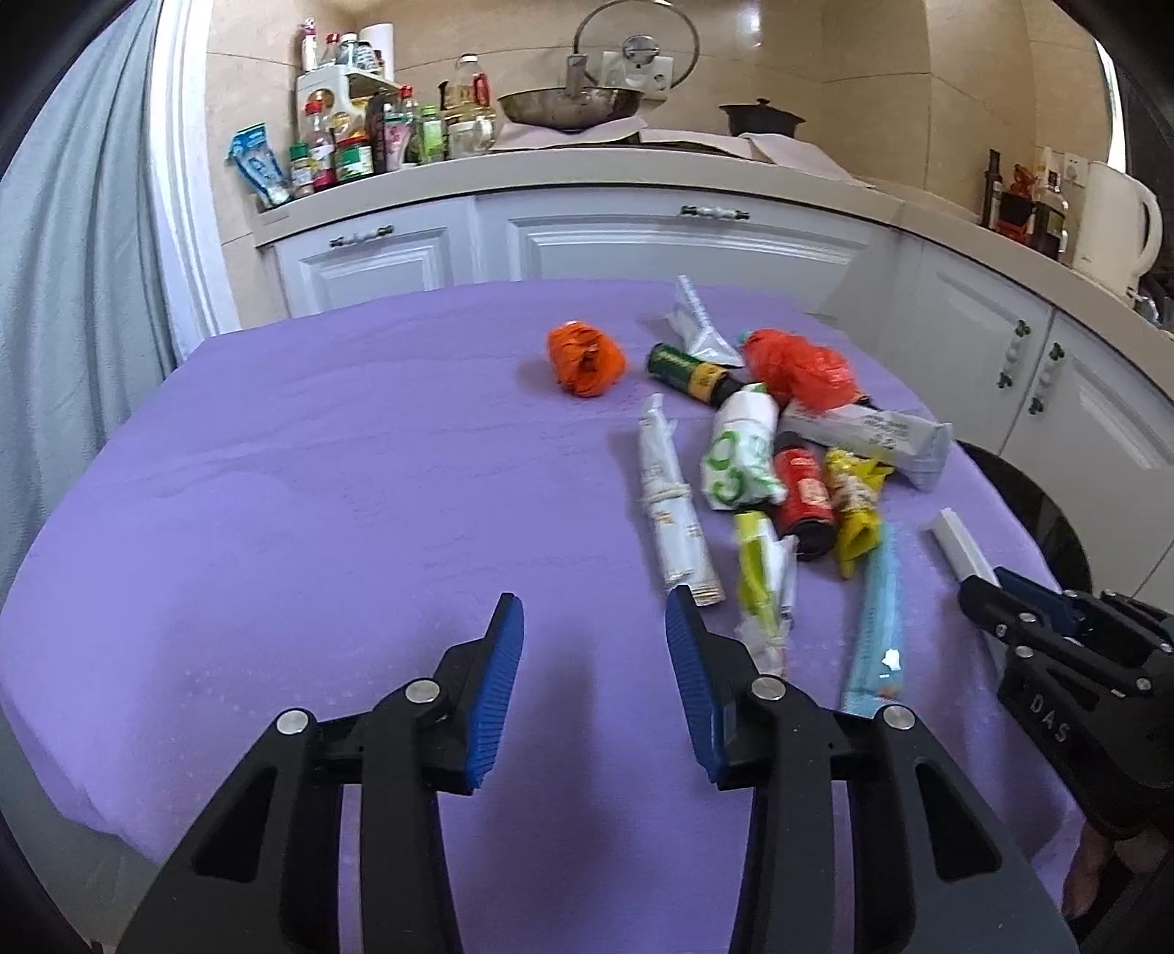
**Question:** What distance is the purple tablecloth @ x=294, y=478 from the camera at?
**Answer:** about 213 millimeters

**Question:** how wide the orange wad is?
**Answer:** about 42 millimeters

